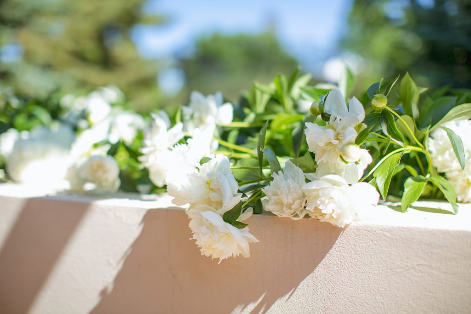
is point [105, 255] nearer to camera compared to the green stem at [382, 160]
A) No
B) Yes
A)
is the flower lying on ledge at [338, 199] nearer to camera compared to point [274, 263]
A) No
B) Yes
B)
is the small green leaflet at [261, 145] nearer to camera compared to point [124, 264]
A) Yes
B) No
A)
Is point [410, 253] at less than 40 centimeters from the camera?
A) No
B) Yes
A)
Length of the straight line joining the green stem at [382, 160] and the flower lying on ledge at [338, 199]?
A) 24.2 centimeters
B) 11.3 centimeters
B)
